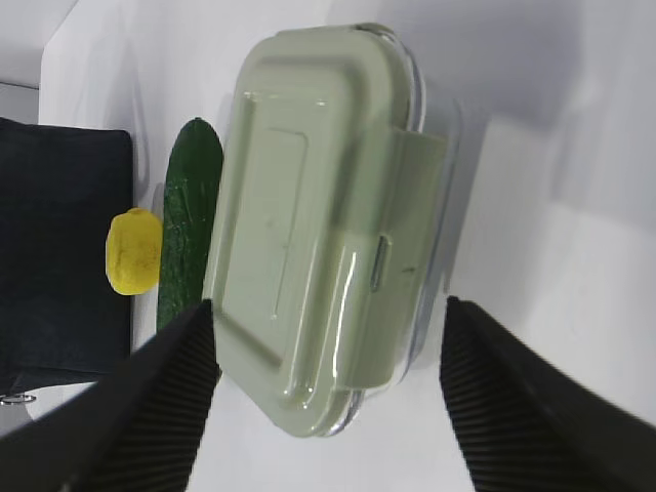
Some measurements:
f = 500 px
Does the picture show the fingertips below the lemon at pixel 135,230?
Yes

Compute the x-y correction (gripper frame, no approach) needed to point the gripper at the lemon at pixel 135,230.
Left: 14 cm, down: 9 cm

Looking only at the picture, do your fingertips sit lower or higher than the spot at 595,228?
Lower

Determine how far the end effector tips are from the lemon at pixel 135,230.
Approx. 31 cm

